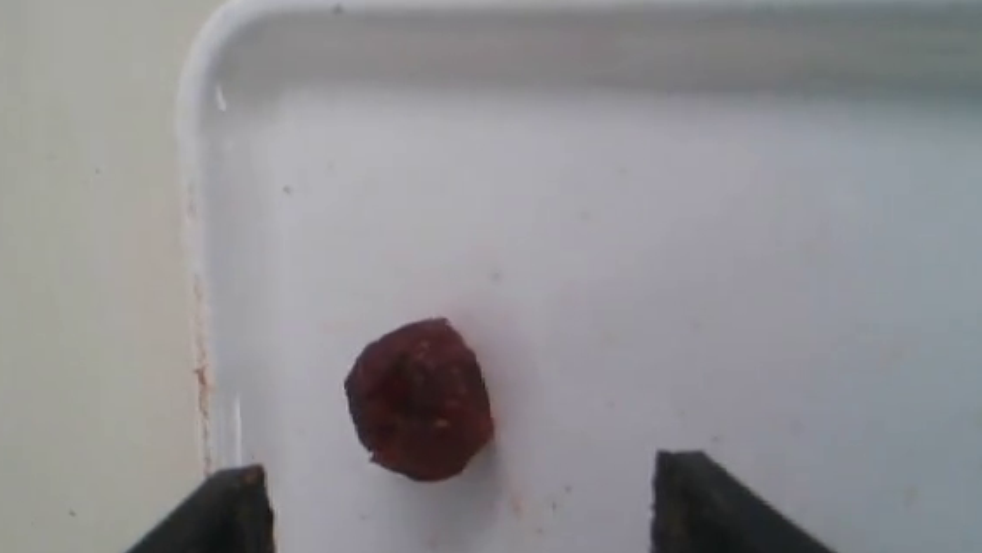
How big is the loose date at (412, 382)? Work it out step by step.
Real size ≈ 3.0 cm
Opposite edges: (395, 330), (444, 479)
Size in pixels = √((444 − 395)² + (479 − 330)²) = 157 px
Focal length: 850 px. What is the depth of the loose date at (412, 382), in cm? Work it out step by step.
Depth = focal length × real size ÷ size in pixels = 850 × 3.0 ÷ 157 = 16.2 cm
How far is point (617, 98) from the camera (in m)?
0.15
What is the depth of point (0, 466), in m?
0.25
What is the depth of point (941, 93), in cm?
12.5
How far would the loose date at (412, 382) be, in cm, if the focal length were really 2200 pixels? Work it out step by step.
Depth = focal length × real size ÷ size in pixels = 2200 × 3.0 ÷ 157 = 42.0 cm
